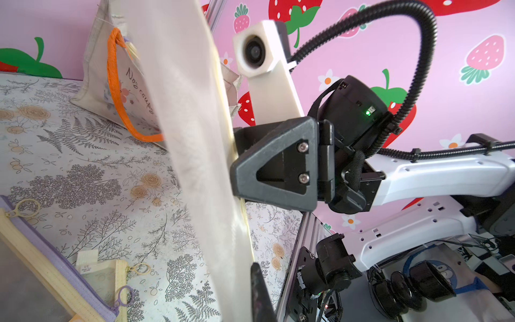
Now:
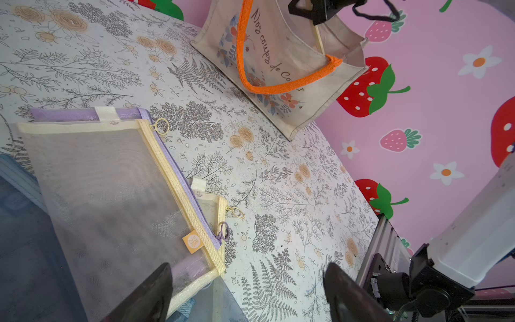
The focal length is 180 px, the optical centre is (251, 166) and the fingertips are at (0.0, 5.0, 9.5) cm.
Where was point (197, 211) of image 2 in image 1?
[83, 290]
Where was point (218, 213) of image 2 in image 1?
[115, 279]
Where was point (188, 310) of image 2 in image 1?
out of view
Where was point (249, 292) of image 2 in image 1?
out of view
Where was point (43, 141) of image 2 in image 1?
out of view
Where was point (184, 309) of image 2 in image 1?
out of view
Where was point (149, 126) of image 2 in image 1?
[4, 215]
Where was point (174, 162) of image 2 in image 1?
[48, 244]
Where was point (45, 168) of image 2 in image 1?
out of view
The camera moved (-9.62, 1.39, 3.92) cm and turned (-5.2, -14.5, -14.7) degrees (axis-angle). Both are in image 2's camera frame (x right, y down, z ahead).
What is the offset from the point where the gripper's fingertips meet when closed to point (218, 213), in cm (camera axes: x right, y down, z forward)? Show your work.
In image 1: (115, 279)
Lens distortion: small
Without the rotation = (115, 279) rotated by (5.2, 14.5, 14.7) degrees = (163, 218)
Parallax in x = 163 - 218 = -55 px
Pixels from centre = 163 - 251 = -88 px
Depth = (focal length · move right - pixels from centre · move ahead) / parallax = (180 · (-9.62) - (-88) · 3.92) / (-55) = (-1731.6 - (-344.96)) / (-55) = -1386.64 / (-55) = 25.2 cm
Right of the camera ≈ -4.7 cm
Down from the camera ≈ 6.0 cm
From the fingertips = (right, down, depth) - fingertips = (-4.7, 6.0, 25.2) - (0.0, 5.0, 9.5) = (-4.7, 1.0, 15.7) cm
Is that point where the fingertips would close? no
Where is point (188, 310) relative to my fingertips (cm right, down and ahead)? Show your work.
In image 1: out of view, so can't triangulate
Estimated depth ≈ 18.8 cm
Right of the camera ≈ -6.5 cm
Down from the camera ≈ 14.0 cm
From the fingertips = (right, down, depth) - fingertips = (-6.5, 14.0, 18.8) - (0.0, 5.0, 9.5) = (-6.5, 9.0, 9.3) cm
Is that point where the fingertips would close? no
